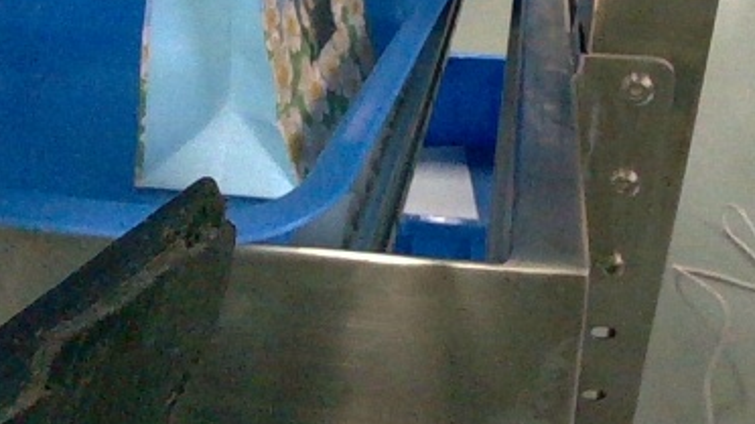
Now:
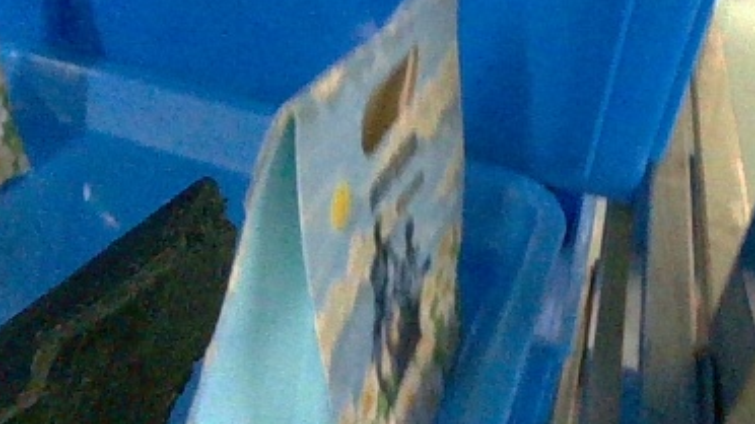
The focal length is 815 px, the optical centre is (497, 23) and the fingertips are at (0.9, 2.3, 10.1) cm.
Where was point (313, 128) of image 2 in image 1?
out of view
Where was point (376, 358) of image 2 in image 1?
[294, 0]
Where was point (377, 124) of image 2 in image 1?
out of view
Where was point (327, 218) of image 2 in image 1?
out of view
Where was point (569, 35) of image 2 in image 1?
out of view
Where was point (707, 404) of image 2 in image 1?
[576, 47]
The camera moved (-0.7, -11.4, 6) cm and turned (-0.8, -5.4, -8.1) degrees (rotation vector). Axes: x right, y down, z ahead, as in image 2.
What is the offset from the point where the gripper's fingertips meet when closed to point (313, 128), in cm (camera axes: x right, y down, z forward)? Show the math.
In image 1: out of view, so can't triangulate
Estimated depth ≈ 17.0 cm
Right of the camera = (x − centre x) × depth / focal length = (313 − 497) × 17.0 / 815 = -3.8 cm
Down from the camera = (y − centre y) × depth / focal length = (128 − 23) × 17.0 / 815 = 2.2 cm
Offset = (right, down, depth) − fingertips = (-3.8, 2.2, 17.0) − (0.9, 2.3, 10.1) = (-4.7, -0.1, 6.9) cm
Between the fingers? no
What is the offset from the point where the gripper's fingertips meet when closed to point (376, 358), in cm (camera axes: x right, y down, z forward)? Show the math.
In image 1: (294, 0)
Lens distortion: small
With the camera's turn undone = (294, 0) rotated by (0.8, 5.4, 8.1) degrees = (380, -33)
Parallax in y = -33 − 358 = -391 px
Pixels from centre = -33 − 23 = -56 px
Depth = (focal length × move down − pixels from centre × move ahead) / parallax = (815 × (-11.4) − (-56) × 6) / (-391) = (-9291 − (-336)) / (-391) = -8955 / (-391) = 22.9 cm
Right of the camera = (x − centre x) × depth / focal length = (376 − 497) × 22.9 / 815 = -3.4 cm
Down from the camera = (y − centre y) × depth / focal length = (358 − 23) × 22.9 / 815 = 9.4 cm
Offset = (right, down, depth) − fingertips = (-3.4, 9.4, 22.9) − (0.9, 2.3, 10.1) = (-4.3, 7.1, 12.8) cm
Between the fingers? no
